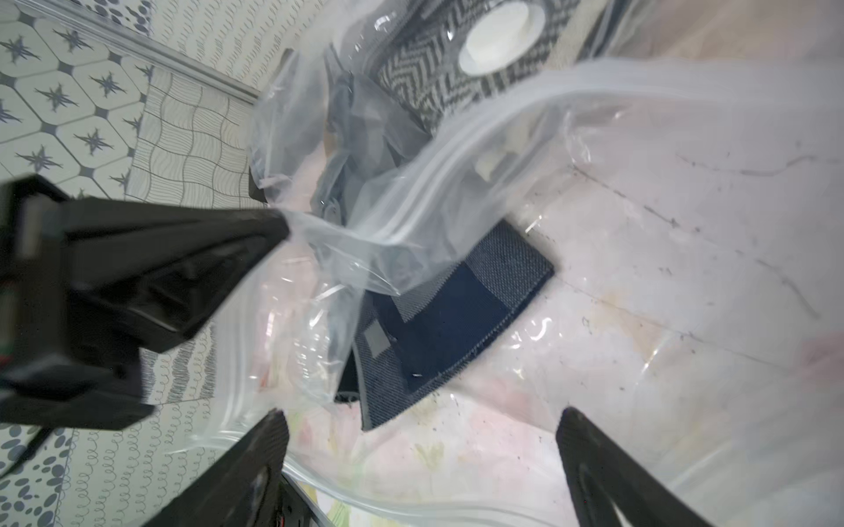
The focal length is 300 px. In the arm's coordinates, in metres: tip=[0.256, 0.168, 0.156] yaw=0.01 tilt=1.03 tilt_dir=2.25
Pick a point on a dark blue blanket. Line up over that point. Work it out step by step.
Dark blue blanket: pixel (456, 311)
Going straight down, the gripper lands at: (575, 390)
Gap right in the picture: about -0.076 m
Gap up in the picture: about 0.050 m
Picture right, in the arm's axes = (cos(yaw), sin(yaw)) = (cos(0.01), sin(0.01)) = (1.000, 0.010)
Picture up, in the arm's axes = (-sin(yaw), cos(yaw)) = (-0.010, 1.000)
Move = gap right * picture right + gap up * picture up = -0.076 * (1.000, 0.010) + 0.050 * (-0.010, 1.000) = (-0.076, 0.049) m
Target = tip + move = (0.256, 0.168) + (-0.076, 0.049) = (0.180, 0.217) m
Distance to move = sqrt((-0.076)^2 + 0.049^2) = 0.090 m
Lined up already (within 0.02 m)? 0.090 >= 0.02, so no
